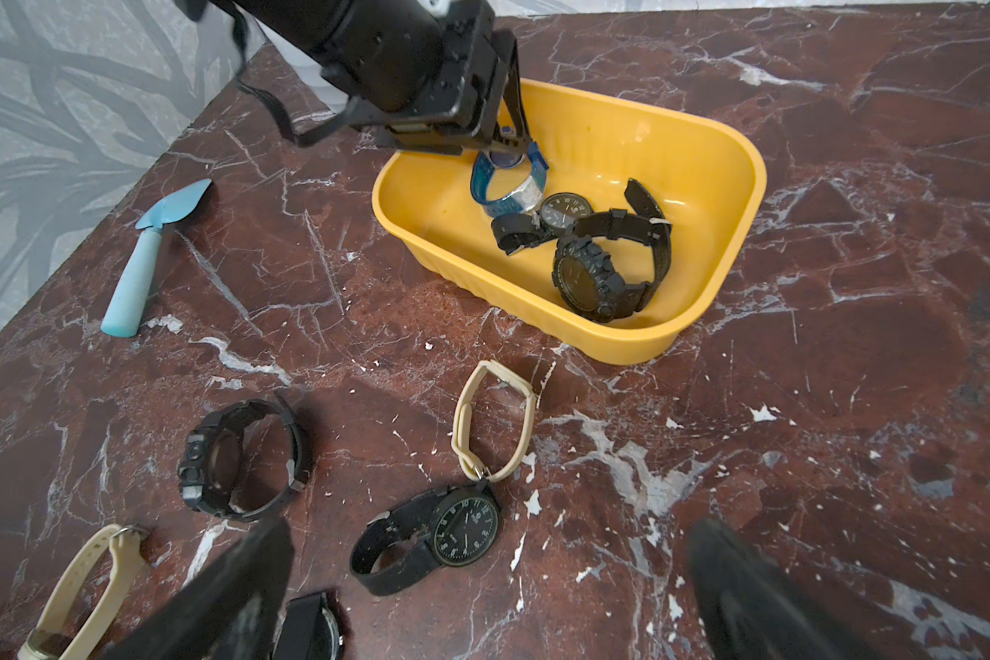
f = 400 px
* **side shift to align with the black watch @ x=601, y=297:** right by 7 cm
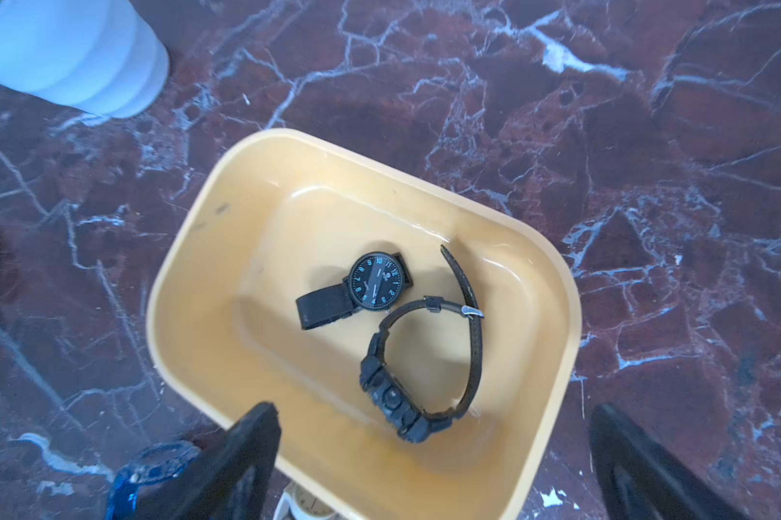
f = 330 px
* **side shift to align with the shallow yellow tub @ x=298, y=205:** left by 11 cm
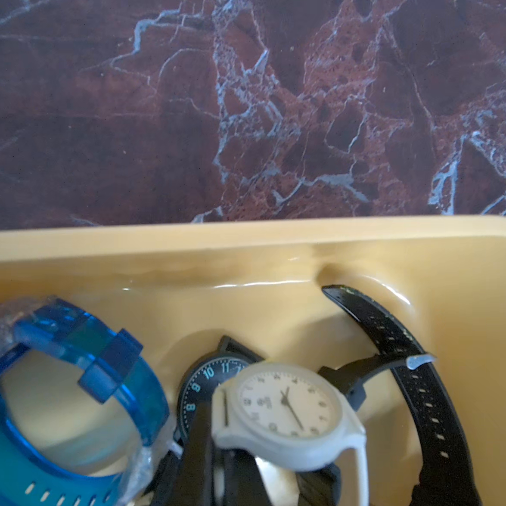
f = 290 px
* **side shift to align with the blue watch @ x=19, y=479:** left by 7 cm
